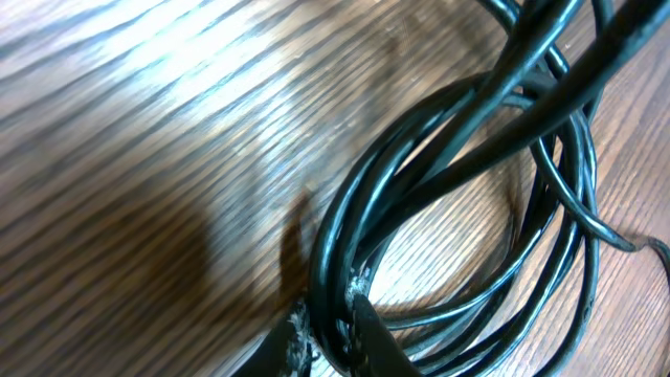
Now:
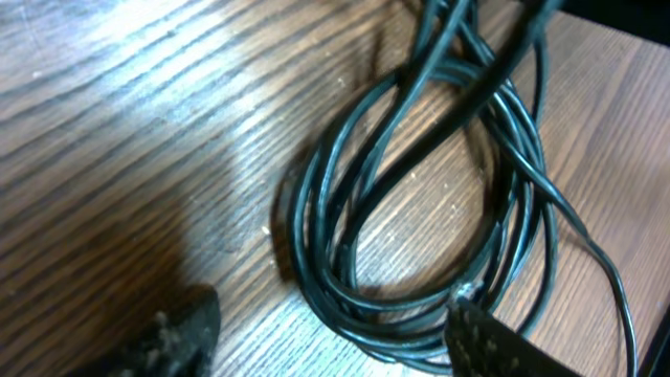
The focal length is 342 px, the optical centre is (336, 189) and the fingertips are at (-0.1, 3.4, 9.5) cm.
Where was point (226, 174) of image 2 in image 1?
[273, 124]
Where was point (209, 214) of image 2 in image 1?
[256, 166]
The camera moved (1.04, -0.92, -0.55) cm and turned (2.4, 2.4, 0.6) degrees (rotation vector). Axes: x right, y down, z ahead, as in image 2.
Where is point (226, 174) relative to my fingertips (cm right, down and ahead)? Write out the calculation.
Match in image 1: (273, 124)
Lens distortion: small
With the camera's turn undone = (273, 124) rotated by (-2.4, -2.4, -0.6) degrees = (258, 139)
Disparity in y = 139 − 174 = -35 px
Pixels from centre = 139 − 189 = -50 px
Depth = (focal length × move down − pixels from centre × move ahead) / disparity = (342 × (-0.92) − (-50) × (-0.55)) / (-35) = (-314.64 − 27.5) / (-35) = -342.14 / (-35) = 9.8 cm
Right of the camera = (x − centre x) × depth / focal length = (226 − 336) × 9.8 / 342 = -3.2 cm
Down from the camera = (y − centre y) × depth / focal length = (174 − 189) × 9.8 / 342 = -0.4 cm
From the fingertips = (right, down, depth) − fingertips = (-3.2, -0.4, 9.8) − (-0.1, 3.4, 9.5) = (-3.1, -3.8, 0.3) cm
Would the fingertips close on that exact spot? no
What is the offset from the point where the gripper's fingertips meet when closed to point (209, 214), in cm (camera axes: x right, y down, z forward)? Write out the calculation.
Match in image 1: (256, 166)
Lens distortion: small
With the camera's turn undone = (256, 166) rotated by (-2.4, -2.4, -0.6) degrees = (241, 181)
Disparity in y = 181 − 214 = -33 px
Pixels from centre = 181 − 189 = -8 px
Depth = (focal length × move down − pixels from centre × move ahead) / disparity = (342 × (-0.92) − (-8) × (-0.55)) / (-33) = (-314.64 − 4.4) / (-33) = -319.04 / (-33) = 9.7 cm
Right of the camera = (x − centre x) × depth / focal length = (209 − 336) × 9.7 / 342 = -3.6 cm
Down from the camera = (y − centre y) × depth / focal length = (214 − 189) × 9.7 / 342 = 0.7 cm
From the fingertips = (right, down, depth) − fingertips = (-3.6, 0.7, 9.7) − (-0.1, 3.4, 9.5) = (-3.5, -2.7, 0.2) cm
Would the fingertips close on that exact spot? no
